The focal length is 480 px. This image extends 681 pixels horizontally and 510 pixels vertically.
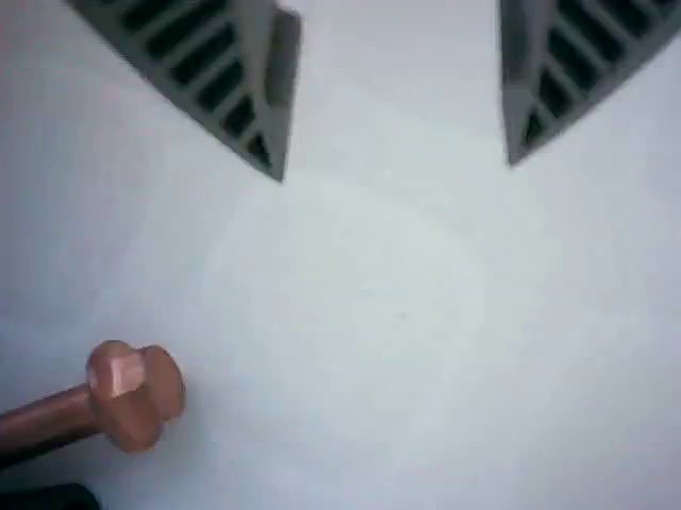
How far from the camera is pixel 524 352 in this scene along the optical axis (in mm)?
216

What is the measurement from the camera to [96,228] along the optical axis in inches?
7.24

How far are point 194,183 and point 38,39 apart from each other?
0.229ft

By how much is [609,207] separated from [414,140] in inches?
3.50

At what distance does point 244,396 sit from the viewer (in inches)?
8.16

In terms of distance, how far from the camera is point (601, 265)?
21.0 centimetres

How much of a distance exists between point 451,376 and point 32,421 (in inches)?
6.40

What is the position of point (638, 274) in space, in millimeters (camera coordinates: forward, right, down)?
(213, 136, 11)

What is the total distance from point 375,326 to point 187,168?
0.099 meters

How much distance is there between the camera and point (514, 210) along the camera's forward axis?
200 mm

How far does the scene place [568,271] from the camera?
0.209 meters

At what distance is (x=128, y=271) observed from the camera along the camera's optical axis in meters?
0.189

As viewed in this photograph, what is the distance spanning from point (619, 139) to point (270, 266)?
0.150m

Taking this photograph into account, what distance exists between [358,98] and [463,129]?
0.043 m

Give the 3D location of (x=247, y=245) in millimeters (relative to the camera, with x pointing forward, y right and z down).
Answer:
(192, -32, -1)

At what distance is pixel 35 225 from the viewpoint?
0.181m

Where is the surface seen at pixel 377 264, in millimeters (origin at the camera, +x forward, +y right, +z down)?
(199, 20, 6)

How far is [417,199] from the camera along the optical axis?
194 mm
